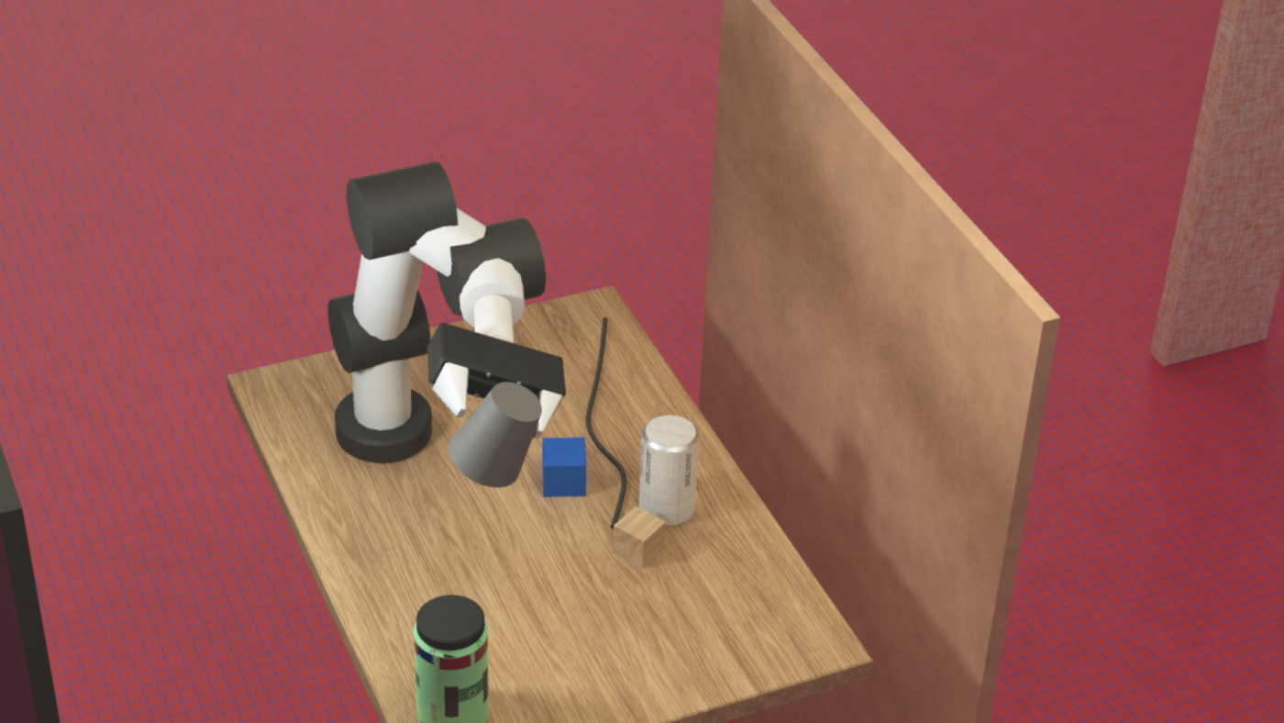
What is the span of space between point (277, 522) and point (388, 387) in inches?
43.48

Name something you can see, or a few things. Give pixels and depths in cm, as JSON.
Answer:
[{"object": "cup", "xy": [497, 436], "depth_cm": 239.9}]

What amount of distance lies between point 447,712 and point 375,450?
1.501 ft

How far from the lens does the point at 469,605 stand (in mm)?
2488

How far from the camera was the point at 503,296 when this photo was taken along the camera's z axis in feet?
8.434

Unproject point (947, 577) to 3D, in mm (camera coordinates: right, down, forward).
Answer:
(354, 250, 2758)

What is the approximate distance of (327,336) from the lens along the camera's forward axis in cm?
426.5

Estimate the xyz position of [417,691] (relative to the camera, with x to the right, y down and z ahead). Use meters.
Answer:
(-0.237, 0.349, 2.520)

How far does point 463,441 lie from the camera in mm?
2423

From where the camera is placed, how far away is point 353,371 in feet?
9.193

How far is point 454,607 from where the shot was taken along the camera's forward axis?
2485mm

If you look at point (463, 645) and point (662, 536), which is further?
point (662, 536)

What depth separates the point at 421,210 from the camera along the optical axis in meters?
2.563

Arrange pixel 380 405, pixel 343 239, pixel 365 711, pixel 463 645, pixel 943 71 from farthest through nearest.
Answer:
pixel 943 71, pixel 343 239, pixel 365 711, pixel 380 405, pixel 463 645

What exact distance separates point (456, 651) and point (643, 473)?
41.0cm

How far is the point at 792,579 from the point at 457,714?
17.84 inches

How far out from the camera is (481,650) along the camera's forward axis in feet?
8.125

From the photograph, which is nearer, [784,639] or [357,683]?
[784,639]
